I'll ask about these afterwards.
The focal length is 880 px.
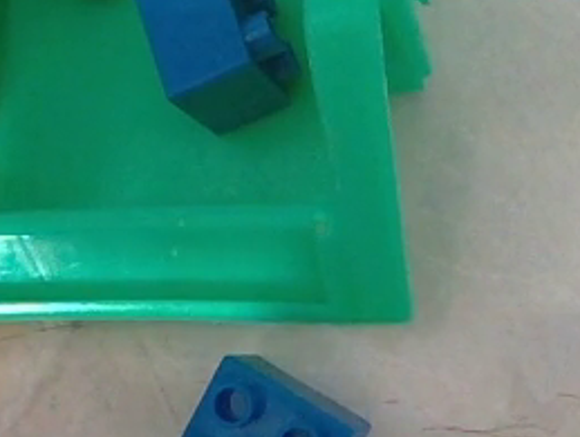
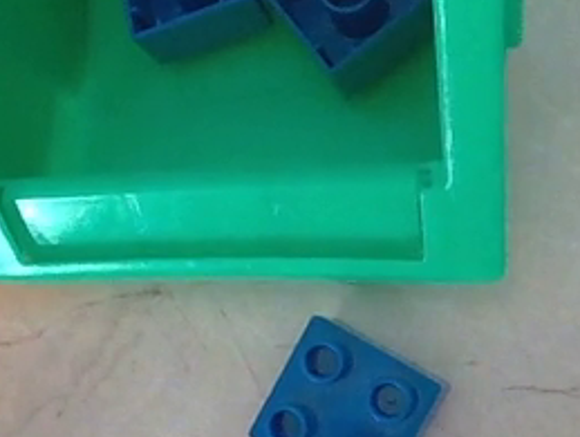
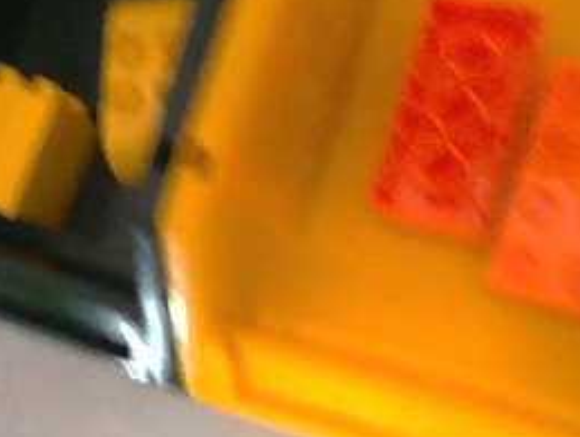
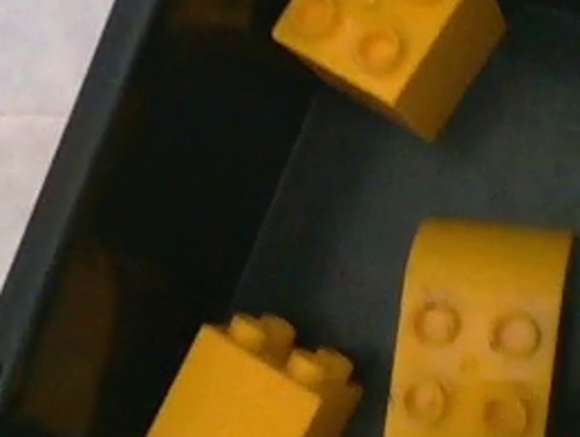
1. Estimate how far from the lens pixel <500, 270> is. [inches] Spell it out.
Seven inches.
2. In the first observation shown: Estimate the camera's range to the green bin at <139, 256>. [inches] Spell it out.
Seven inches.
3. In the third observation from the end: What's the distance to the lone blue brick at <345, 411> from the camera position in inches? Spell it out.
Seven inches.
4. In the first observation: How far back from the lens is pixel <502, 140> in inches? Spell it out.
Eight inches.
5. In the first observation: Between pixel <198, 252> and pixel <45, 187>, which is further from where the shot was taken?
Pixel <45, 187>.
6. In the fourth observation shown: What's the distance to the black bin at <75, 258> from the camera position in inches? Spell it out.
Six inches.
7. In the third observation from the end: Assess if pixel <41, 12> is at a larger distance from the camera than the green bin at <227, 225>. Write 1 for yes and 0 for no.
1
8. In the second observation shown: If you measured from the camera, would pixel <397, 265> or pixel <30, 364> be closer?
Pixel <397, 265>.
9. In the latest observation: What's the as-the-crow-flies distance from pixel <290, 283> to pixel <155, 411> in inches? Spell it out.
Two inches.
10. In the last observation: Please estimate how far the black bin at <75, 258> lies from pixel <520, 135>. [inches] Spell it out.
Four inches.
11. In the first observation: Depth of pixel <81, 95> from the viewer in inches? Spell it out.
Nine inches.
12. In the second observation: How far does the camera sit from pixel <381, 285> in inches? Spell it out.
Eight inches.
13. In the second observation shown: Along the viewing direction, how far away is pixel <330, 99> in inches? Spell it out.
Nine inches.
